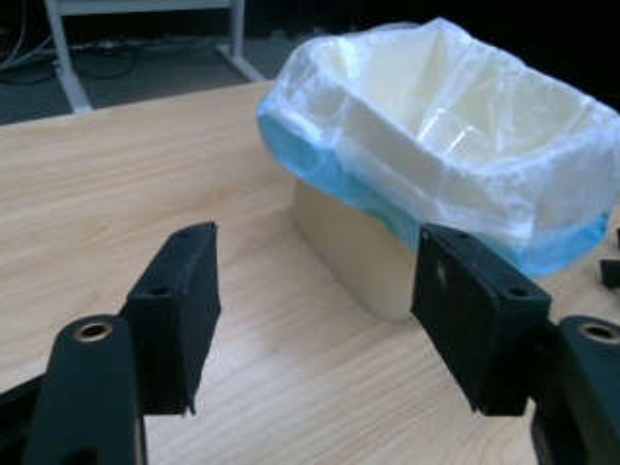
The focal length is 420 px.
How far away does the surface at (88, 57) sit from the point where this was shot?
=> about 1748 mm
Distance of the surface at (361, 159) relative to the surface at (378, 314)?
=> about 128 mm
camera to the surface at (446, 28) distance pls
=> about 343 mm
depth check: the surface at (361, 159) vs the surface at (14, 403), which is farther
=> the surface at (361, 159)
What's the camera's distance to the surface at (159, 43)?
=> about 1950 mm
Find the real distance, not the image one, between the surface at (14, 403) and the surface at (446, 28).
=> about 374 mm
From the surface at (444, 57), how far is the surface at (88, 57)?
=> about 1871 mm
